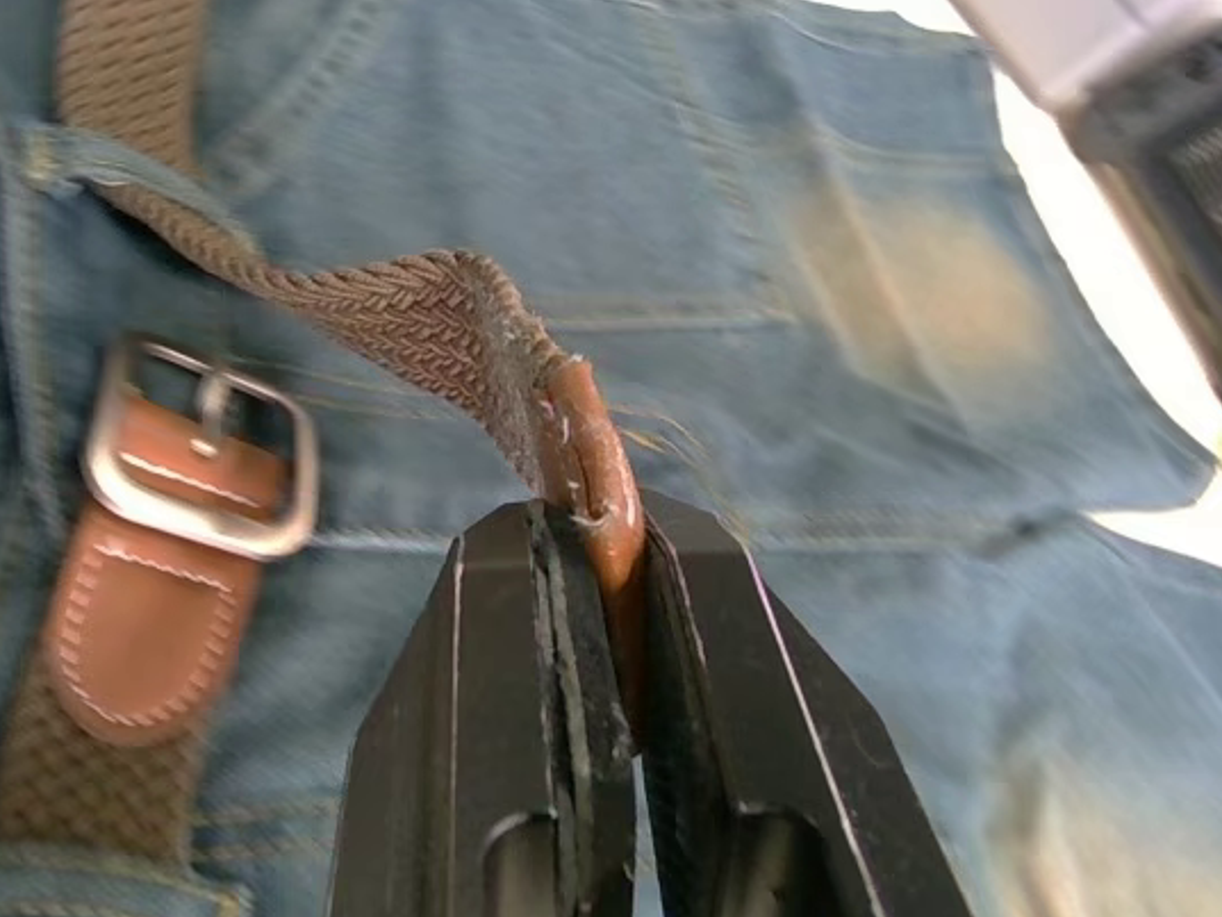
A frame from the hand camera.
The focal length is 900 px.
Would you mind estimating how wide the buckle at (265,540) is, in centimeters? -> 4.3 cm
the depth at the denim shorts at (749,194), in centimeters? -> 34.7 cm
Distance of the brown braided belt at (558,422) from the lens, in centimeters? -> 8.9 cm
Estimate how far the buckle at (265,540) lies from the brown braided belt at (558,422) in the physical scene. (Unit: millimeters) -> 95 mm
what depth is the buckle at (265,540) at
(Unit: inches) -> 6.5 in
